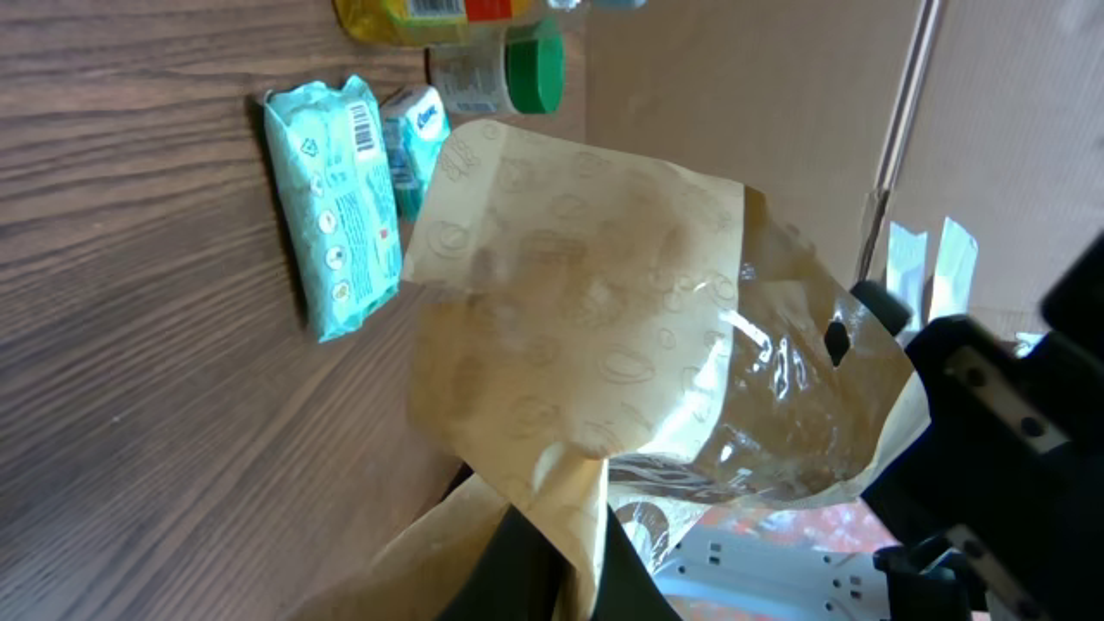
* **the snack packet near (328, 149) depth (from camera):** 278 millimeters
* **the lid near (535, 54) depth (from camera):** 371 millimeters
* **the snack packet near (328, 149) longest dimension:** 125 millimeters
